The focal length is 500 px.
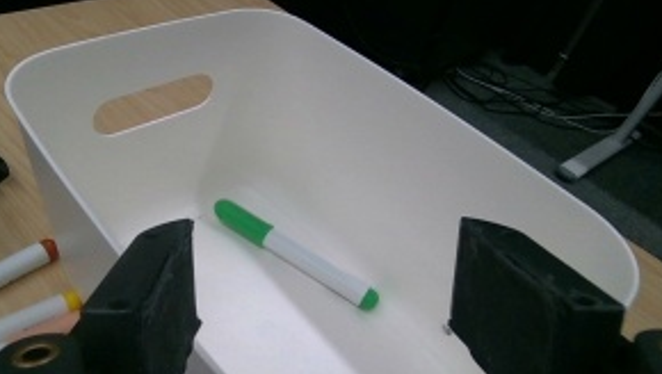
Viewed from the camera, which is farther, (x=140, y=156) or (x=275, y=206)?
(x=275, y=206)

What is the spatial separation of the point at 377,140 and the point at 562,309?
0.240 m

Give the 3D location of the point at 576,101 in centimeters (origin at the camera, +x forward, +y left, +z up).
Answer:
(215.8, -99.5, 34.5)

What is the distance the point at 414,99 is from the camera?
0.917 ft

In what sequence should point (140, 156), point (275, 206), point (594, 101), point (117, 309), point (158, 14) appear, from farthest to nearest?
point (594, 101), point (158, 14), point (275, 206), point (140, 156), point (117, 309)

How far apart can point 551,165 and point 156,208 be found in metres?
1.682

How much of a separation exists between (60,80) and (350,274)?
21.6 centimetres

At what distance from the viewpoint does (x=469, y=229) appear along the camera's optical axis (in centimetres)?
9.8

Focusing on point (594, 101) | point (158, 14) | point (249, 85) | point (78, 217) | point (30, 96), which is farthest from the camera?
point (594, 101)

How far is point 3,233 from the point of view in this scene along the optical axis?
0.321 m

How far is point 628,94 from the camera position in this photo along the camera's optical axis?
6.853ft

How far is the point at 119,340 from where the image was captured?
0.063 metres

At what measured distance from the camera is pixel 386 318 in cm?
33.8

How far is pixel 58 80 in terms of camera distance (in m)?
0.241

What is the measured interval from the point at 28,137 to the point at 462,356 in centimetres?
27.1

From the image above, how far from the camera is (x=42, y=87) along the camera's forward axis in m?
0.234

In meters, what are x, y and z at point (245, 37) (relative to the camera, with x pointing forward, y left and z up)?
(0.316, 0.055, 0.094)

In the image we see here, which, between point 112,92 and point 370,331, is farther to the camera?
point 370,331

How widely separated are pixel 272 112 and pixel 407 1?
58.57 inches

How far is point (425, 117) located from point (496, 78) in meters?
2.034

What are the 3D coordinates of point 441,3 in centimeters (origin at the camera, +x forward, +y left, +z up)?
(165.7, -34.5, 58.1)

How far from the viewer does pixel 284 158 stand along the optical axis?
0.367 meters

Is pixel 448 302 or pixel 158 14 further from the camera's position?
pixel 158 14
